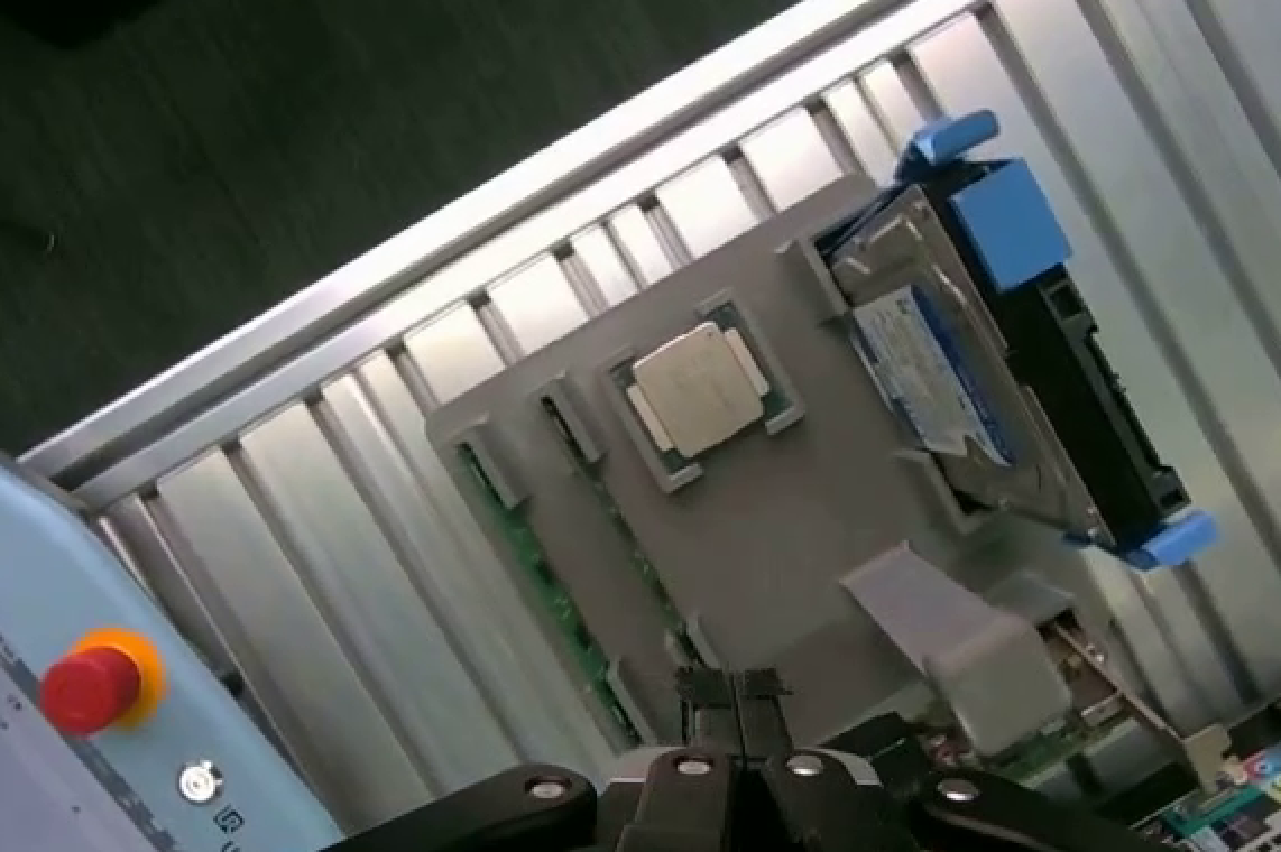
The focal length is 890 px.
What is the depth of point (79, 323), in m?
1.205
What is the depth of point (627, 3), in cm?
120.9
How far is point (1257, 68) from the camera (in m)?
0.366
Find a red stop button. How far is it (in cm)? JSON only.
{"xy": [90, 691], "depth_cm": 30.2}
